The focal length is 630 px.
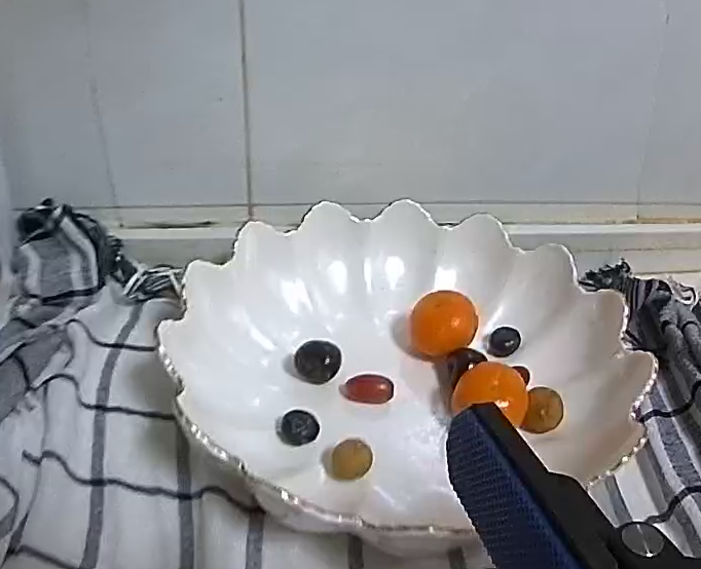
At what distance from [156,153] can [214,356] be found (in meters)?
0.177

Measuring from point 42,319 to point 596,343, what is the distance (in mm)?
372

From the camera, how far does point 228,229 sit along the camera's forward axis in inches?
19.09

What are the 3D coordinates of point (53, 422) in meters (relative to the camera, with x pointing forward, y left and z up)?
(0.337, 0.170, -0.085)

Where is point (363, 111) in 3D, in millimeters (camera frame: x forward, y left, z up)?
(450, -12, 125)

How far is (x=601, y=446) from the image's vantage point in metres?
0.315

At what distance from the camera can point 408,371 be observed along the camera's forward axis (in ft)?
1.354

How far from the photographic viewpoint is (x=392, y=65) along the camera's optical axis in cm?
43.2

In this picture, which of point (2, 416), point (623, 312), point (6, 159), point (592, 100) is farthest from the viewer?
point (592, 100)

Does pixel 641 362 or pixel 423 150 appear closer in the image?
pixel 641 362

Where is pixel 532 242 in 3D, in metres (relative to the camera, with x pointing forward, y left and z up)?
(0.512, -0.153, 0.032)

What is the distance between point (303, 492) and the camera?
0.322 m

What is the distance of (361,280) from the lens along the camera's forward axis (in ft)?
1.510

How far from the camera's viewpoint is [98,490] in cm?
31.9

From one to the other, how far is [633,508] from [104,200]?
0.433 meters

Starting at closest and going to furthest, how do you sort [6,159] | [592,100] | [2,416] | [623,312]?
[2,416]
[623,312]
[6,159]
[592,100]

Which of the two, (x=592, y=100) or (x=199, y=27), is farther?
(x=592, y=100)

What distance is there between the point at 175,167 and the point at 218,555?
11.28 inches

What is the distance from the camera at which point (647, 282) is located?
0.448 meters

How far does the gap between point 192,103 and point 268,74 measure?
0.194 feet

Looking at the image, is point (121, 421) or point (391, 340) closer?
point (121, 421)

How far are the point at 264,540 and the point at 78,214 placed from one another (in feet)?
0.991

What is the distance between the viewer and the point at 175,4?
0.387 meters
